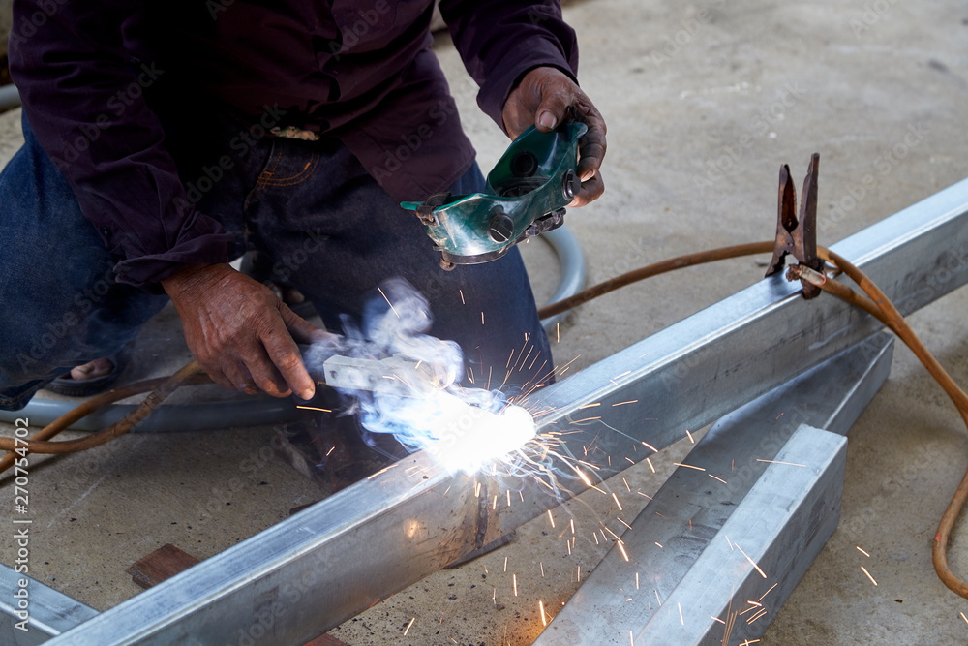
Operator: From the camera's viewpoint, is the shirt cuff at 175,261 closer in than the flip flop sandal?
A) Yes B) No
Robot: A
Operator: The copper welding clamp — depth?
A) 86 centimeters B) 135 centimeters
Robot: B
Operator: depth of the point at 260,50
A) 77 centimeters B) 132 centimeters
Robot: B
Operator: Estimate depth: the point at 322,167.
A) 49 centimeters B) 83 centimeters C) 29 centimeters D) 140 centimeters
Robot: D
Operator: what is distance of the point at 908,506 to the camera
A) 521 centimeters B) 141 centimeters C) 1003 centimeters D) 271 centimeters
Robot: B
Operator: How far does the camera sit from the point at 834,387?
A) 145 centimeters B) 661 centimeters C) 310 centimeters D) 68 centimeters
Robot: A
